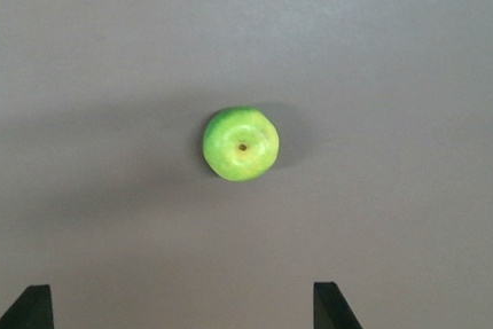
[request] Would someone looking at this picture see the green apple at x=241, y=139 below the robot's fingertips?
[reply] No.
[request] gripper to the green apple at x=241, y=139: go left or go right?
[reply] Looks like right.
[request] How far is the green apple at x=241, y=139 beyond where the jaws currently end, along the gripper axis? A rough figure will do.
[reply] Looks like 30 centimetres.
